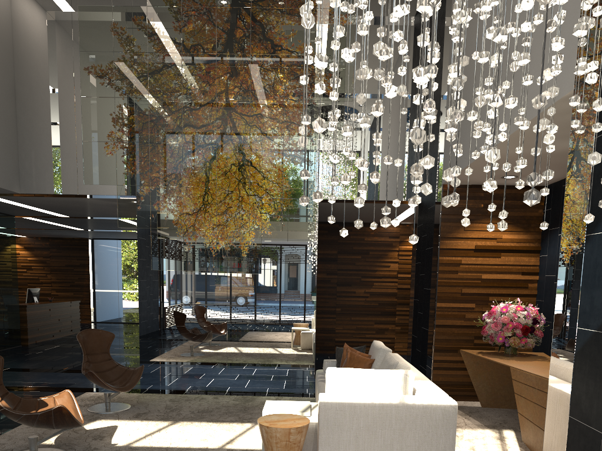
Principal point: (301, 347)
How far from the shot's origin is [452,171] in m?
1.72

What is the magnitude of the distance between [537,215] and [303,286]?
3.40m

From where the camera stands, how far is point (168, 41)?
21.8 feet

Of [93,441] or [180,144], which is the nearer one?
[93,441]

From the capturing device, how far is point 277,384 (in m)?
7.64

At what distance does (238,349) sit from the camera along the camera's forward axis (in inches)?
318

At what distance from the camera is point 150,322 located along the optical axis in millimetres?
8051

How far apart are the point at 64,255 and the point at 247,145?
476 inches

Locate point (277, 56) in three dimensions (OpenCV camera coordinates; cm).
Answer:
(-31, -382, 665)

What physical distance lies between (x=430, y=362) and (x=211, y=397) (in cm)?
295

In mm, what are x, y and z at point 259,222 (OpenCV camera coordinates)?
(-566, -1700, 6924)

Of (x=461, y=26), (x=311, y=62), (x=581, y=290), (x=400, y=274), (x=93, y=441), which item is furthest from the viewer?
(x=400, y=274)

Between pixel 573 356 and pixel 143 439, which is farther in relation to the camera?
pixel 143 439

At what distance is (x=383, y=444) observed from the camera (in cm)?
380

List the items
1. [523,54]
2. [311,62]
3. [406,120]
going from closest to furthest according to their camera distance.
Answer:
[523,54] < [311,62] < [406,120]

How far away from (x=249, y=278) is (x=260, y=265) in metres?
0.26

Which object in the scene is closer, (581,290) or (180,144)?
(581,290)

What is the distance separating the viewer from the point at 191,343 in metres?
8.09

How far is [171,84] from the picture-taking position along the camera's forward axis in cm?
671

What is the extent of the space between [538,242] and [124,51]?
5928 mm

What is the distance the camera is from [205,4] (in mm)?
6575

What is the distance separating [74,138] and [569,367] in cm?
759

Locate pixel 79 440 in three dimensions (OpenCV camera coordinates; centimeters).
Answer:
(-210, 89, 480)
